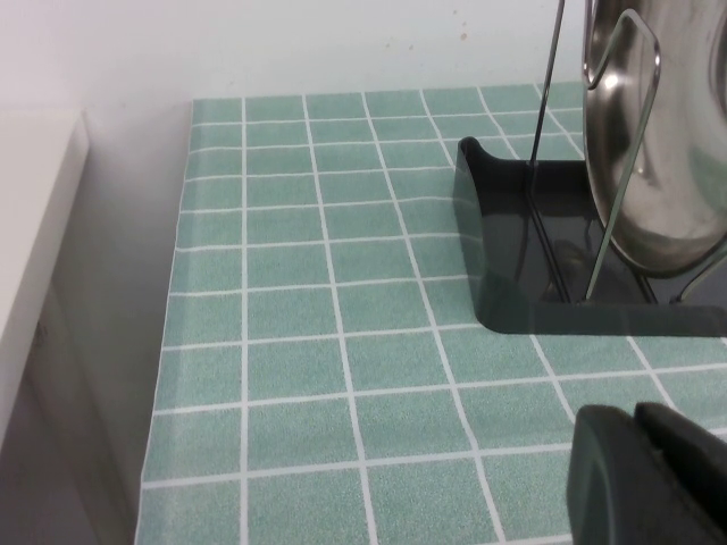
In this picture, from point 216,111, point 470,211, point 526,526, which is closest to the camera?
point 526,526

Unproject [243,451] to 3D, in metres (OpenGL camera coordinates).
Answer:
(-0.052, -0.076, -0.309)

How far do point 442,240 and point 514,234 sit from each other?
5.7cm

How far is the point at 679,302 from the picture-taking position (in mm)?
388

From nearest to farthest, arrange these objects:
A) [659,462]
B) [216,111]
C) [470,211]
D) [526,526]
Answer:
[659,462], [526,526], [470,211], [216,111]

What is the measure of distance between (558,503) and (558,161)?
0.28 metres

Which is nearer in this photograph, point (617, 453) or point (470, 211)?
point (617, 453)

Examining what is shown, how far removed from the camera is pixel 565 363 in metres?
0.35

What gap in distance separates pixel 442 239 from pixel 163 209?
0.33 m

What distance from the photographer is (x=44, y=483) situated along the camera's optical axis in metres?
0.76

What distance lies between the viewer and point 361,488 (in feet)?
0.96

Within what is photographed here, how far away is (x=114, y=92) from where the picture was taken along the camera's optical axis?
1.927 feet

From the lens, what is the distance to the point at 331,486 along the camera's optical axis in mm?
295

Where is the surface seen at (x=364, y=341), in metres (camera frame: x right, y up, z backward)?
(0.003, -0.032, -0.366)

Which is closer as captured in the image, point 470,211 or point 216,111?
point 470,211

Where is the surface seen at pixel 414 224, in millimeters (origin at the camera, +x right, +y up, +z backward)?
(37, 38, -456)

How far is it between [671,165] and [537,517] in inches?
8.21

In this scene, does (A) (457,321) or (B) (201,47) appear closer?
(A) (457,321)

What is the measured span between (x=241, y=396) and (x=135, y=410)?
53.7 cm

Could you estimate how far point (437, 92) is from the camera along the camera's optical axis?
62.2cm

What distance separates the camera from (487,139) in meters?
0.55

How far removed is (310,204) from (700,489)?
1.316 ft

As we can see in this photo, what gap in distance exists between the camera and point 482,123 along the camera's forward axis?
575 mm
